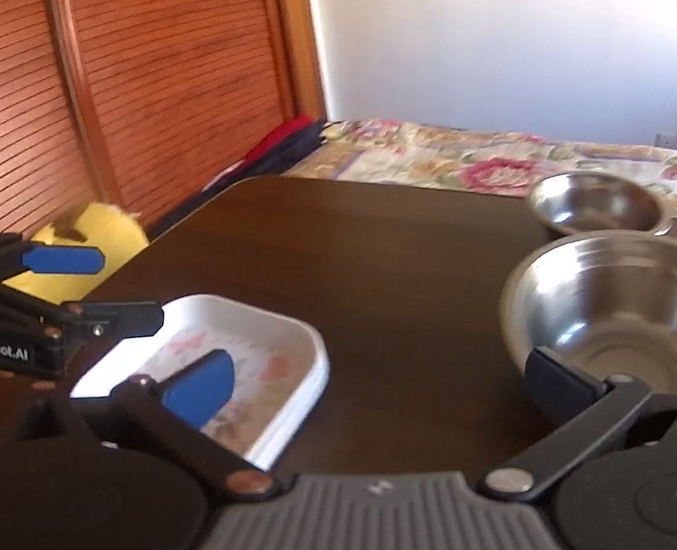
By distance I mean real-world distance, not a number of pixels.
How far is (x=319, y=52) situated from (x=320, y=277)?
7.382ft

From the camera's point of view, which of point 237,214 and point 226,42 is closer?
point 237,214

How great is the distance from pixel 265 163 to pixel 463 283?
1.000 m

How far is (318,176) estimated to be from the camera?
1.183m

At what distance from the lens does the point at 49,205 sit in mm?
816

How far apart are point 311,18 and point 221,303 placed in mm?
2315

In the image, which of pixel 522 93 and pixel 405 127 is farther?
pixel 522 93

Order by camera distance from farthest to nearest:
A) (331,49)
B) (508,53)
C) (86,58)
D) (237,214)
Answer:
(331,49)
(508,53)
(86,58)
(237,214)

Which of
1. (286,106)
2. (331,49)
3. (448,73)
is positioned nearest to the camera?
(286,106)

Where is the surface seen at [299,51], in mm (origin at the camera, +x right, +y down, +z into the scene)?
(-226, -1180, 2140)

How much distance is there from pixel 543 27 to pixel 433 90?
66.2 centimetres

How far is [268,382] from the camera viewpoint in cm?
27.6

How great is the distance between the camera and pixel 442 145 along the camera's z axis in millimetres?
1347

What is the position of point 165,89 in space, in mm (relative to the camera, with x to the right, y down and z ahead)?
(-444, -454, 982)

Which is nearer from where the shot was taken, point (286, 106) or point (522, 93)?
point (286, 106)

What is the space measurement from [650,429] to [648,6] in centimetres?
210.9

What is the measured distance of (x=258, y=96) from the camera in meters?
1.271

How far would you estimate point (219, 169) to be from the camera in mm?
1210

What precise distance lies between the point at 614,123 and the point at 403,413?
2032 millimetres

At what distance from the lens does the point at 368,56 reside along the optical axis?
2.153 meters

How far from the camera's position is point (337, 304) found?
356mm

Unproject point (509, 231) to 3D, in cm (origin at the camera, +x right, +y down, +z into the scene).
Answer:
(16.2, -4.1, 39.9)

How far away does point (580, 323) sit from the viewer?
0.271 metres
